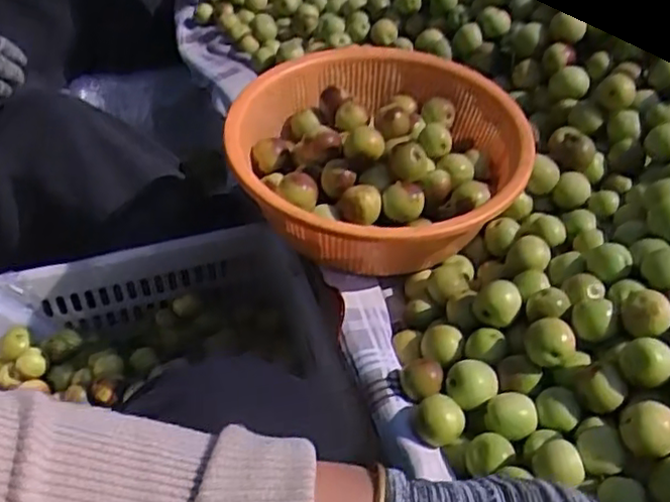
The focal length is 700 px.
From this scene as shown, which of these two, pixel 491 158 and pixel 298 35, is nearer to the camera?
pixel 491 158

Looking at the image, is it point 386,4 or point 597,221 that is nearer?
point 597,221

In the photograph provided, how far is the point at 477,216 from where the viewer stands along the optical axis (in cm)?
54.7

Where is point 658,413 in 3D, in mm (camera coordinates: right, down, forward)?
(195, 98, 419)

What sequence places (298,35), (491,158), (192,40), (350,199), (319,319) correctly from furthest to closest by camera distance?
(192,40) > (298,35) > (319,319) > (491,158) > (350,199)

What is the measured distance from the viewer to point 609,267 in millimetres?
527

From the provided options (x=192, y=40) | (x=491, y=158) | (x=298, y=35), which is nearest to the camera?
(x=491, y=158)

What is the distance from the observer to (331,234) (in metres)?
0.544

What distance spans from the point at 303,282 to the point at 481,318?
27.8 centimetres

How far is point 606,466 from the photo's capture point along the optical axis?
17.03 inches

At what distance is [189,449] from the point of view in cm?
29.4

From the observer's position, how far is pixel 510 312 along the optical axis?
52.5cm

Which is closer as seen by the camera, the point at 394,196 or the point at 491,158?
the point at 394,196

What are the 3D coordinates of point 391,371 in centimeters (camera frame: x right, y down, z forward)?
(4.2, 9.1, 52.3)

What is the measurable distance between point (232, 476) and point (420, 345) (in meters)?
0.291

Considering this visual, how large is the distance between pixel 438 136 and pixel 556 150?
0.115 meters

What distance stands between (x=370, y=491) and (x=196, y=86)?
2.703 ft

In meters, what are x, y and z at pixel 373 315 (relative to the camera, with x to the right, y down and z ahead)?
(0.032, 0.053, 0.577)

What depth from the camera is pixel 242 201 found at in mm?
912

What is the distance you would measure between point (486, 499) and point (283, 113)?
1.631 feet

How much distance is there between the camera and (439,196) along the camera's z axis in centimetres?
58.2

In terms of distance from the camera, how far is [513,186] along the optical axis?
565mm

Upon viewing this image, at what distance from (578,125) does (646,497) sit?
0.379 m
